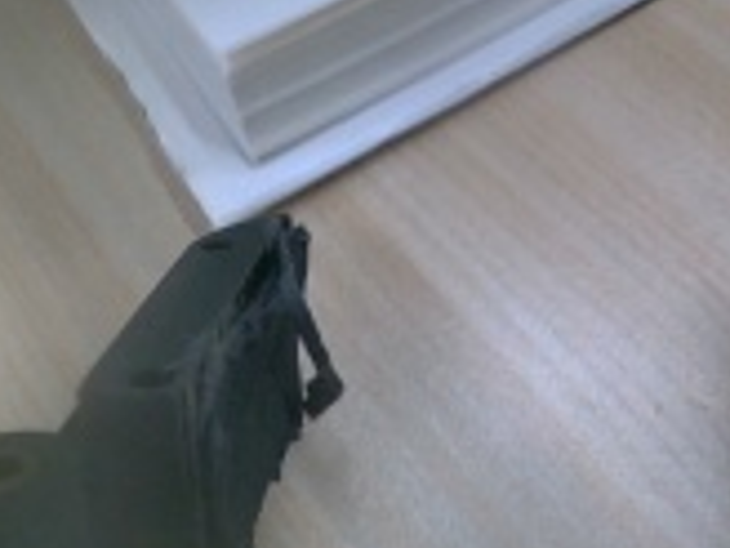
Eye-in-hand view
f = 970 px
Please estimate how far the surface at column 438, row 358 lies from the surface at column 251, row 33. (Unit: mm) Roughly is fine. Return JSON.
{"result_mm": 46}
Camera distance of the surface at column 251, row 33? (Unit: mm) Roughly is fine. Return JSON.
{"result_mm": 121}
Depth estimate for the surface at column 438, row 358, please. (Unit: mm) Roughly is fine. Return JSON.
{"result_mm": 117}
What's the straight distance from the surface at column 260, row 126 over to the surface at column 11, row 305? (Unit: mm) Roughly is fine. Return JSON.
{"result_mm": 38}
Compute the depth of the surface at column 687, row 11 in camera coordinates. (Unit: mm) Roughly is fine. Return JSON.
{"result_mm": 136}
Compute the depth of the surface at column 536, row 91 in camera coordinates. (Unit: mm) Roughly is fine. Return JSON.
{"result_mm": 133}
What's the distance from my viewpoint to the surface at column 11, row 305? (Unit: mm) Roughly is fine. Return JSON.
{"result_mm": 127}
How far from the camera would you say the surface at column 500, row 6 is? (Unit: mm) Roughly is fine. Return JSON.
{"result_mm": 135}
